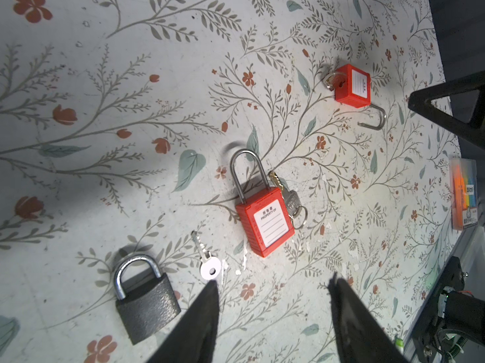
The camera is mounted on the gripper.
Q: When the small silver key at pixel [291, 198] and the dark grey padlock at pixel [148, 307] are slid together sideways, which edge of the small silver key at pixel [291, 198] makes contact, right or left?
A: left
Q: If a text caption were centered exactly between the red padlock at pixel [263, 213] and the dark grey padlock at pixel [148, 307], on which side of the caption would the red padlock at pixel [263, 213] be: left or right?
A: right
Q: With only the camera's flash as light, would the dark grey padlock at pixel [148, 307] receive less flash light than the small silver key at pixel [291, 198]?
A: no
